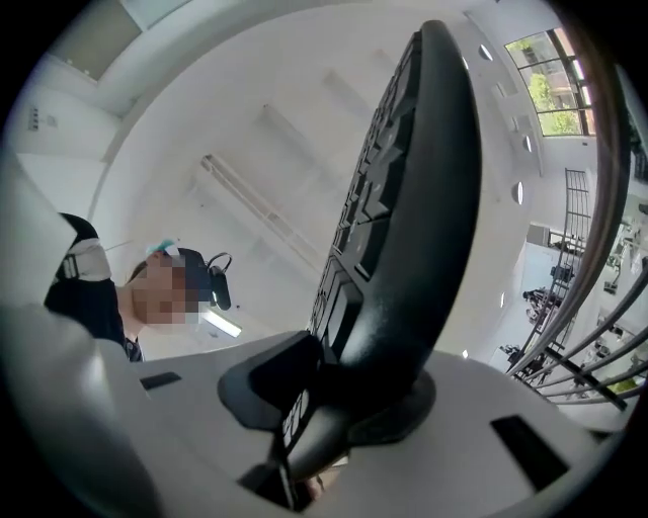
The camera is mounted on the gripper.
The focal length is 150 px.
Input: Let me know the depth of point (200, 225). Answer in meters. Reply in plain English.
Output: Approximately 1.96 m.
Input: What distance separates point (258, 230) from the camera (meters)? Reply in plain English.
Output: I'd say 2.19 m.
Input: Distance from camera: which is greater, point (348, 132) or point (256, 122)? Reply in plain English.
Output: Looks like point (348, 132).
